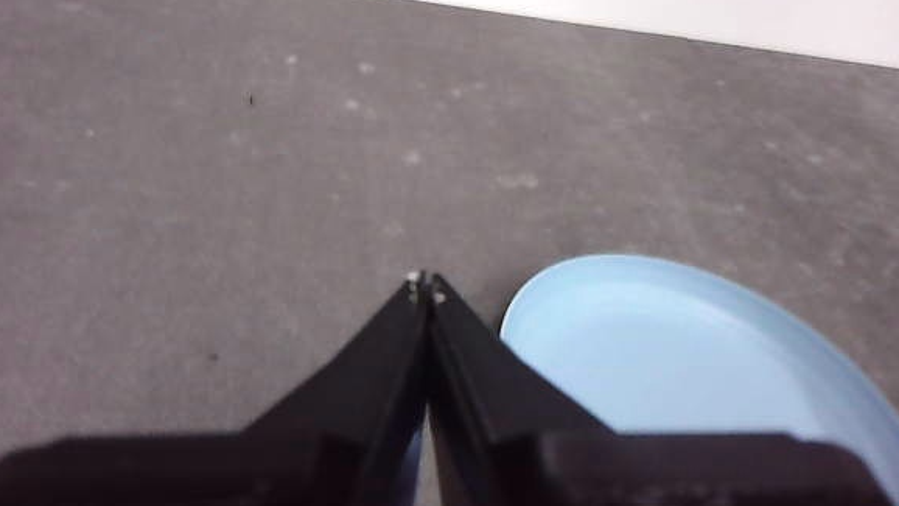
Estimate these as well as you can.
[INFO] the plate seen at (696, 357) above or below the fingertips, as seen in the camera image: below
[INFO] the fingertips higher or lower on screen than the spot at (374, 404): higher
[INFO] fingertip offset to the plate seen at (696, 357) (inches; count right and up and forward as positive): 6, -6, 8
